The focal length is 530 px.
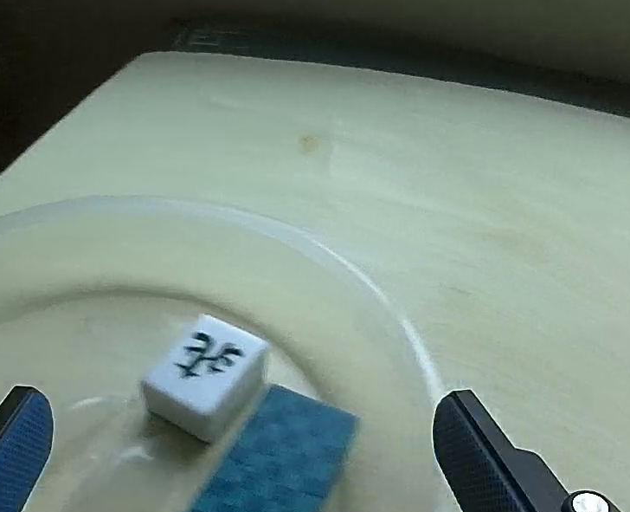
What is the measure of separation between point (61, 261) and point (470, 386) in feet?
0.610

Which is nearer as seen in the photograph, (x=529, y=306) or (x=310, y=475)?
(x=310, y=475)

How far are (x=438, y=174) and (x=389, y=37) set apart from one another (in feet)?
0.937

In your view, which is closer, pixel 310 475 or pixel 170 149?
pixel 310 475

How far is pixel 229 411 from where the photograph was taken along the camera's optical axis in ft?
0.572

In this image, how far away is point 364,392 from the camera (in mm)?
194

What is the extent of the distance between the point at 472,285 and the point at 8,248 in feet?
0.710

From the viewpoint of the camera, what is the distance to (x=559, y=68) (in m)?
0.529

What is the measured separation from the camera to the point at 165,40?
0.501 m

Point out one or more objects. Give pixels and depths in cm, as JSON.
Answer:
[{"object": "white mahjong tile", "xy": [205, 374], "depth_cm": 17.3}, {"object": "teal checkered block", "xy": [266, 500], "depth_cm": 13.0}]

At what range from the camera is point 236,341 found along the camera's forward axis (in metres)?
0.185

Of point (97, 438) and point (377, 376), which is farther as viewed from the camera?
point (377, 376)

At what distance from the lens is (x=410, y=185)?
31.1 cm

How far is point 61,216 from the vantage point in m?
0.225

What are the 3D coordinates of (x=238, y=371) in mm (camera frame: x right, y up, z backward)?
(-25, -39, -176)

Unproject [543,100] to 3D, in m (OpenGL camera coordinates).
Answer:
(0.212, 0.139, -0.443)

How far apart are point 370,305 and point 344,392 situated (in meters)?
0.048

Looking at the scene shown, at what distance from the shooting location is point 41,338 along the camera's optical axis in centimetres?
20.3
